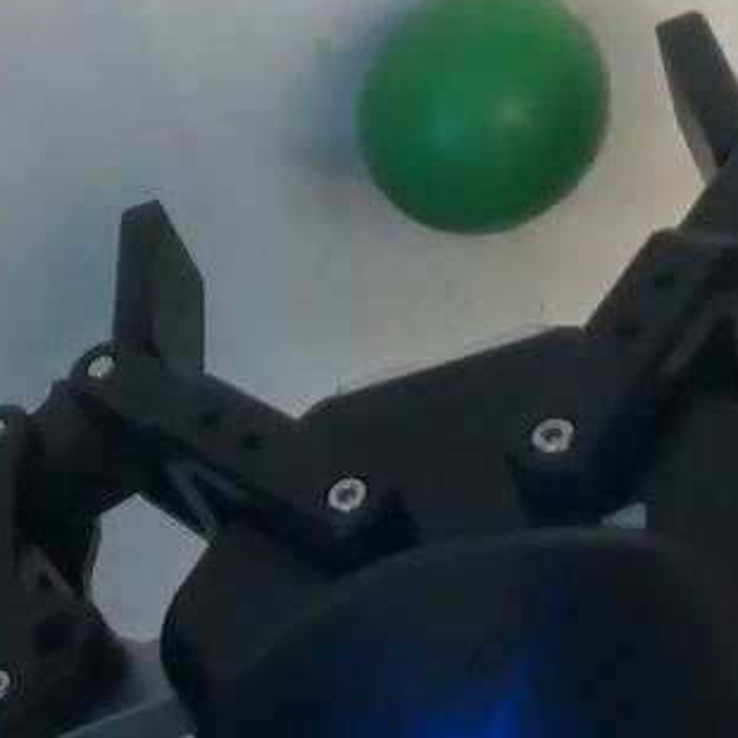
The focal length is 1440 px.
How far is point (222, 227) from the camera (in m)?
0.303
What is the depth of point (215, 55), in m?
0.278
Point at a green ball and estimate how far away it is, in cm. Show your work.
Position in the image: (482, 110)
Opposite edges: (391, 201), (575, 17)
Apparent size = sqrt((575 - 391)^2 + (201 - 17)^2) = 260 px
Physical size ≈ 4.3 cm
Distance from the camera = focal length * physical size / apparent size = 1440 * 4.3 / 260 = 23.8 cm
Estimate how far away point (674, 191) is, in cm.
29.2
